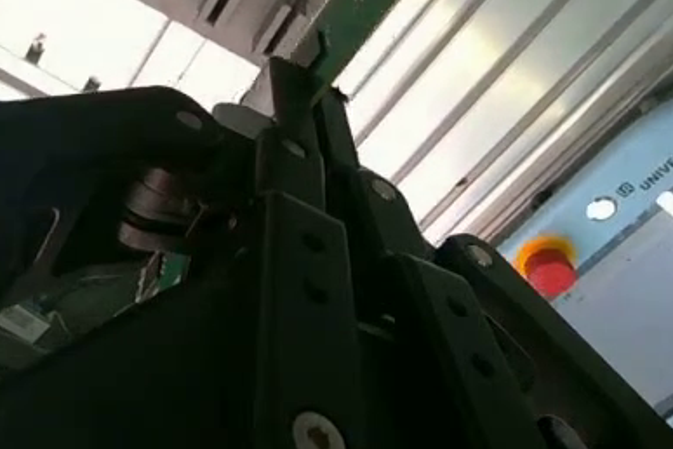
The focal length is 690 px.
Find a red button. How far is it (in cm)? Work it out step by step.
Location: (552, 272)
Edge pixels: (539, 250), (561, 294)
Apparent size = √((561 − 539)² + (294 − 250)²) = 49 px
Real size ≈ 3.0 cm
Depth = focal length × real size / apparent size = 690 × 3.0 / 49 = 42.2 cm
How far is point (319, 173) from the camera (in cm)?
12.1
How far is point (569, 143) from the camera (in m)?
0.437
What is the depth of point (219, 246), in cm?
11.5
